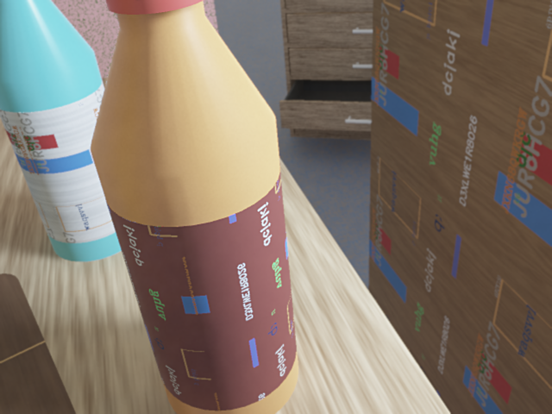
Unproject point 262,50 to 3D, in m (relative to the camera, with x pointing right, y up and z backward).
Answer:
(-0.072, 0.846, -2.919)

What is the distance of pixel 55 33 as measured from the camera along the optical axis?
27.5 centimetres

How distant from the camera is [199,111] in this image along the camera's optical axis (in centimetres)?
15.8

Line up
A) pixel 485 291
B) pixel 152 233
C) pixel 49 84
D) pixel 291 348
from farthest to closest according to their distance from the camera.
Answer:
pixel 485 291 > pixel 49 84 > pixel 291 348 > pixel 152 233

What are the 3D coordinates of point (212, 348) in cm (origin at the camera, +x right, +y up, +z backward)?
(-2.4, -5.3, -20.1)

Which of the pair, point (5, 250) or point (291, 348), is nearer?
point (291, 348)

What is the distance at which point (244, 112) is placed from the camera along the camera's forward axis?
16.7cm

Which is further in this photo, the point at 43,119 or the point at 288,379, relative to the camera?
the point at 43,119

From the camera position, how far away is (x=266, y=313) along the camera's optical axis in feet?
0.668

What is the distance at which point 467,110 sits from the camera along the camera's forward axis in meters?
0.540

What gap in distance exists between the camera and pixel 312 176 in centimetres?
179.3

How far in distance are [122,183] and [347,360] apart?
0.146 metres

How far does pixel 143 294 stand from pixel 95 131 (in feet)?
0.201

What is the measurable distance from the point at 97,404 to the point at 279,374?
8.8 cm

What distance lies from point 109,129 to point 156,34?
3.3 cm

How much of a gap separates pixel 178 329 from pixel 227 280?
1.16 inches

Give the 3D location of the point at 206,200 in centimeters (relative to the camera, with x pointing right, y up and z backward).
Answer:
(-2.1, 0.2, -16.5)

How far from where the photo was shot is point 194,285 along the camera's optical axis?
7.20 inches

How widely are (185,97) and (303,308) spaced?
0.529 ft

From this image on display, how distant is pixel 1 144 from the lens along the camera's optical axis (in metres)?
0.490

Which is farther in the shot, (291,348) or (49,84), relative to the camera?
(49,84)

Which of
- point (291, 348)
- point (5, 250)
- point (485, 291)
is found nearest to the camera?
point (291, 348)

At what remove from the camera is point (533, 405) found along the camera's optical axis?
1.804 feet
